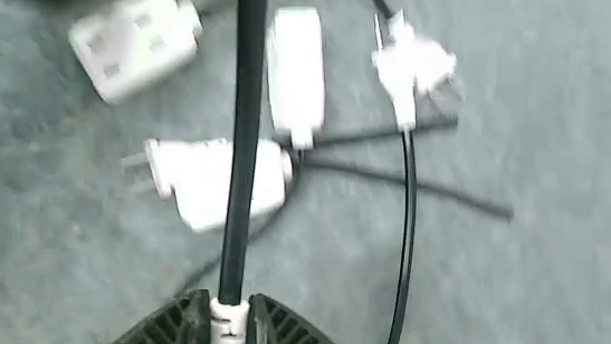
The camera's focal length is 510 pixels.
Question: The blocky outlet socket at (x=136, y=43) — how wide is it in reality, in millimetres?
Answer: around 42mm

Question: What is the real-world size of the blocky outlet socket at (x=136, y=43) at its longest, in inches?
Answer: around 2.5in

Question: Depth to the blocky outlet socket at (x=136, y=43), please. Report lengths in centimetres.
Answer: around 24.2cm

